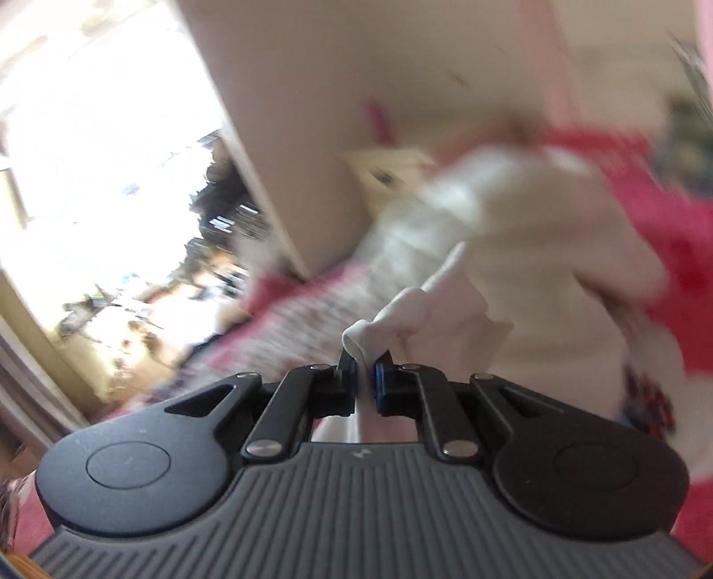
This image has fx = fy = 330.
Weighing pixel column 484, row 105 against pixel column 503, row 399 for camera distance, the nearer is pixel column 503, row 399.
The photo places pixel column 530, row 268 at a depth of 0.212 metres.
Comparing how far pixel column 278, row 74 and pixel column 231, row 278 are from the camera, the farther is pixel column 231, row 278.
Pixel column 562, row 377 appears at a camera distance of 0.183 metres.
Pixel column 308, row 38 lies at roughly 1.110 metres from the camera.
